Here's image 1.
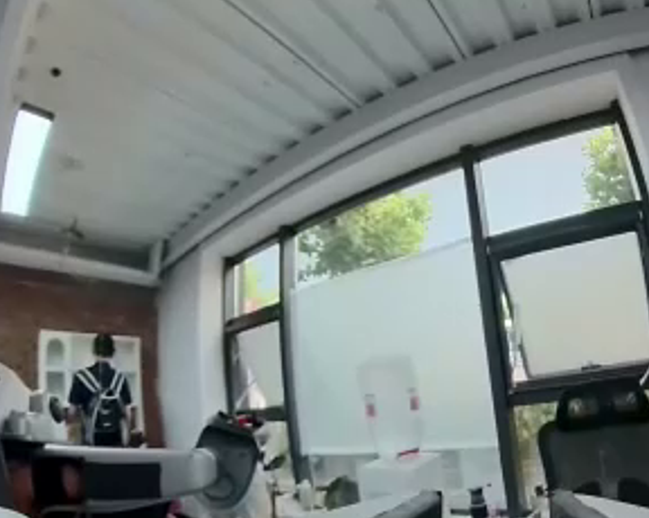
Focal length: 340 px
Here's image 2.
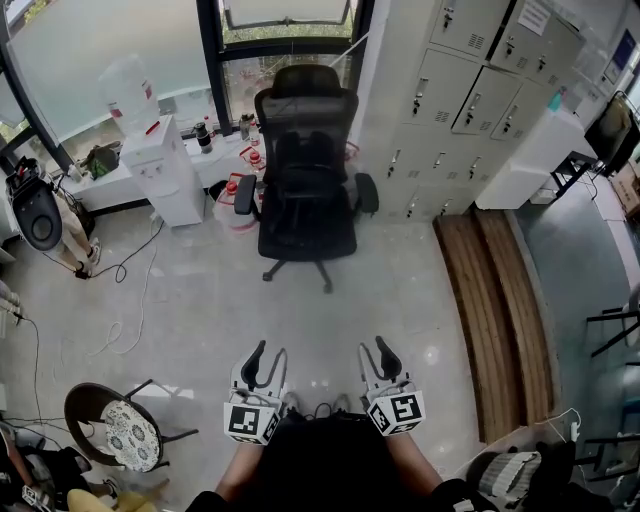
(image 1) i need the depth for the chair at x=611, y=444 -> Approximately 0.72 metres.
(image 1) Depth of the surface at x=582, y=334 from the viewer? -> Approximately 1.39 metres.
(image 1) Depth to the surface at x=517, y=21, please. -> Approximately 1.48 metres.
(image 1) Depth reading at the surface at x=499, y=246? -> Approximately 1.68 metres.
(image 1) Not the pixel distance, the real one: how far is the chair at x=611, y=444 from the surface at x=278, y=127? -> Approximately 2.65 metres.
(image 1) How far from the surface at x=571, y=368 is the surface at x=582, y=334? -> Approximately 0.21 metres.
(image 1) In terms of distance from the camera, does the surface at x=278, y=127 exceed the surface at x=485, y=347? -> Yes.
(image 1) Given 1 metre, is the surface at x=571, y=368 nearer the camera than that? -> No.
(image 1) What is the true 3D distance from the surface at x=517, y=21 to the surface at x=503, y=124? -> Approximately 0.58 metres.
